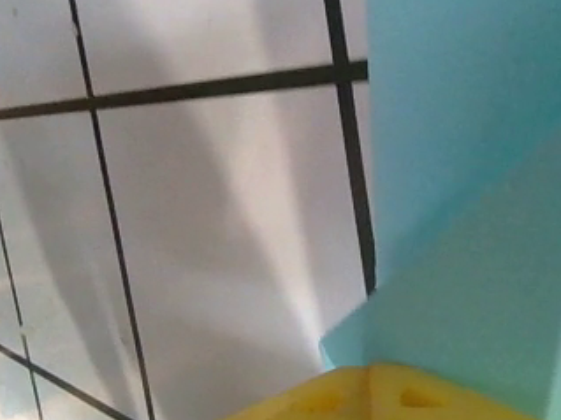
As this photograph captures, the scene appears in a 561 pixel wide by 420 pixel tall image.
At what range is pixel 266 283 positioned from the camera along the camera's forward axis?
15.2 cm

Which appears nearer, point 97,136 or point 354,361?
point 354,361

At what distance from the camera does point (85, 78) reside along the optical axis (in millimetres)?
196

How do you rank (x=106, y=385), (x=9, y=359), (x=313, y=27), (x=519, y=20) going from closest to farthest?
(x=519, y=20)
(x=313, y=27)
(x=106, y=385)
(x=9, y=359)

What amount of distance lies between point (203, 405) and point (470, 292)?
0.13 m

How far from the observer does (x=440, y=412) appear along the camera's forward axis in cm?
7.7

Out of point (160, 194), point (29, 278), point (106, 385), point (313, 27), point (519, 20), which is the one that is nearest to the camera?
point (519, 20)

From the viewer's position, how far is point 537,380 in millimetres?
75

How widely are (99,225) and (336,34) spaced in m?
0.12

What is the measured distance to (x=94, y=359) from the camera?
0.786 feet

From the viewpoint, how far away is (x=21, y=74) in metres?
0.23

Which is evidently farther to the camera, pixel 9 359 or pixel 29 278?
pixel 9 359

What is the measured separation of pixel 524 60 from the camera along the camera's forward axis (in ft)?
0.25

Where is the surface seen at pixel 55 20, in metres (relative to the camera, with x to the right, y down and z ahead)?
(-0.064, -0.054, 0.201)

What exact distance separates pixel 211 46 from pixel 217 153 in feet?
0.08

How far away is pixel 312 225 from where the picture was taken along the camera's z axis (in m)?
0.14

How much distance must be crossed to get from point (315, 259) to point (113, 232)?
87mm

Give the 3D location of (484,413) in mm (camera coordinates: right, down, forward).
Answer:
(22, 22, 75)

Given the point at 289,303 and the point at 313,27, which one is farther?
the point at 289,303

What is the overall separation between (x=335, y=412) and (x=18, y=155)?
19.9 cm

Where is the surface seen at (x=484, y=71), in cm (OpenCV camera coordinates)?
(2.5, -1.7, 8.1)

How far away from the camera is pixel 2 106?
0.818 ft
